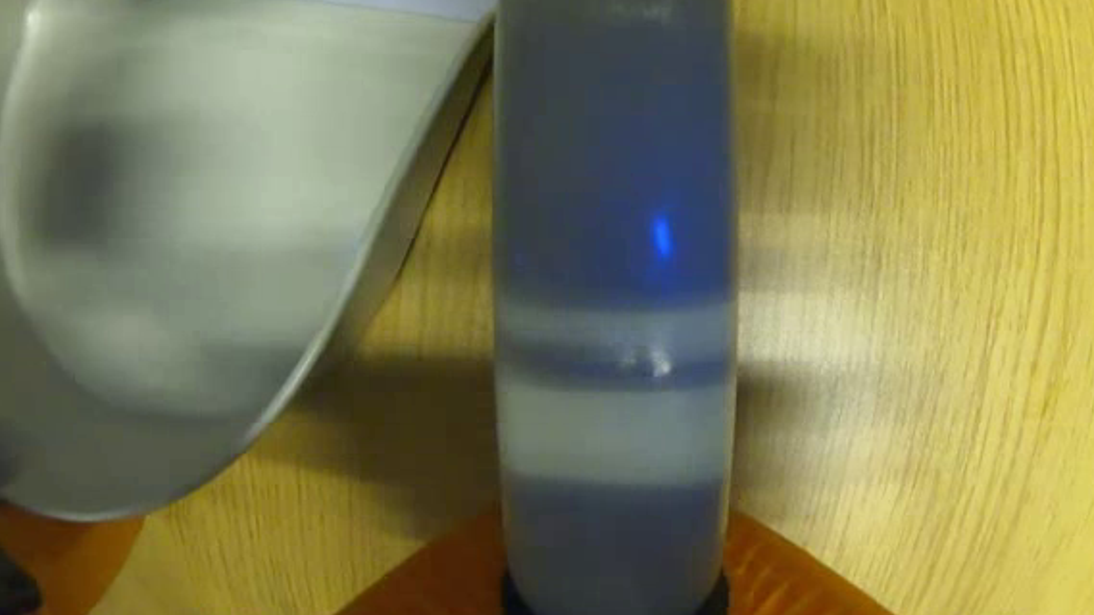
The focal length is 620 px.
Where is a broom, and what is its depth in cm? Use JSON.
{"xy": [616, 235], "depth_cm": 7.8}
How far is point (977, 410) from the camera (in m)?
0.128
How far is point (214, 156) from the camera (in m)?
0.129
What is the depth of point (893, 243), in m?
0.128
